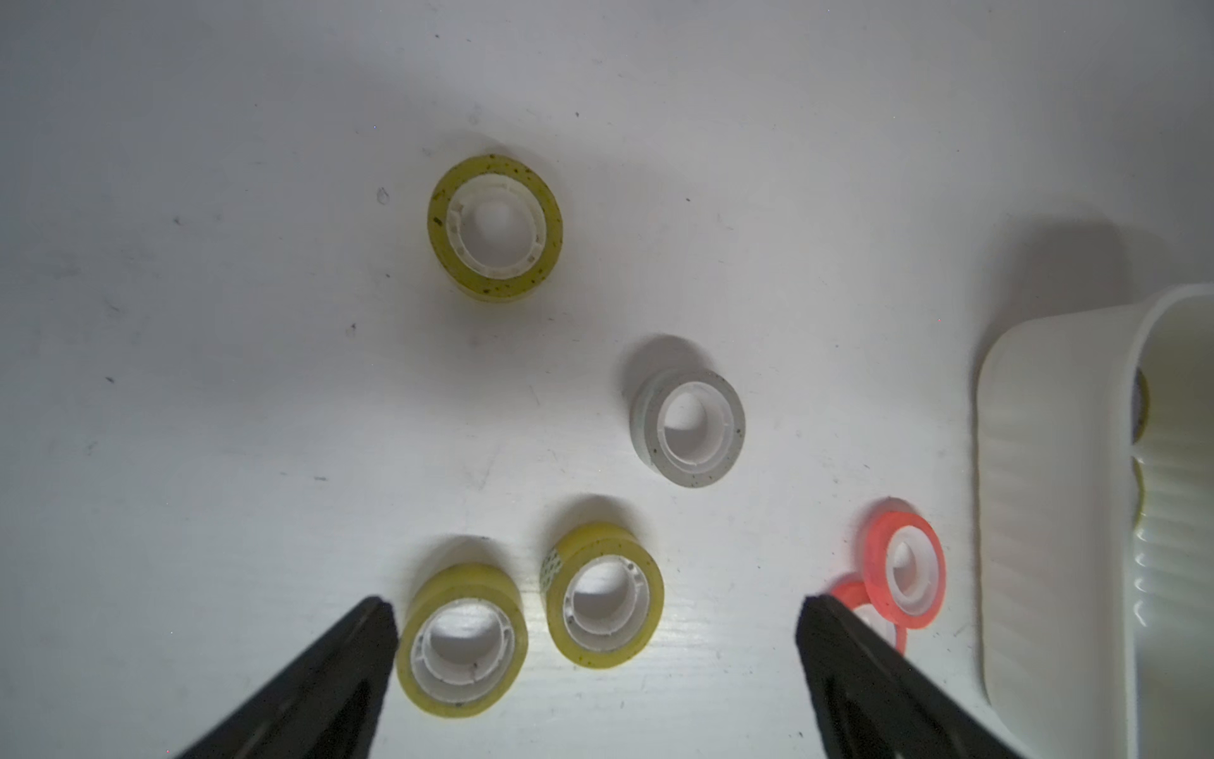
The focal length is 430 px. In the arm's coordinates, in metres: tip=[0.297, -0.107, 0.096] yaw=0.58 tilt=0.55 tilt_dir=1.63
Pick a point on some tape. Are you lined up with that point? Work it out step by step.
Tape: pixel (600, 625)
Going straight down, the gripper lands at: (541, 502)
Error right in the image ≈ 0.022 m
Error up in the image ≈ -0.047 m
Image right, in the arm's axes = (cos(yaw), sin(yaw)) = (cos(0.58), sin(0.58)) = (0.836, 0.548)
Image up, in the arm's axes = (-sin(yaw), cos(yaw)) = (-0.548, 0.836)
Move = error right × image right + error up × image up = 0.022 × (0.836, 0.548) + (-0.047) × (-0.548, 0.836) = (0.044, -0.027) m
Target = tip + move = (0.297, -0.107) + (0.044, -0.027) = (0.341, -0.134) m
Length of the move = √(0.044² + (-0.027)²) = 0.052 m
Lined up (within 0.02 m)? 0.052 ≥ 0.02, so no
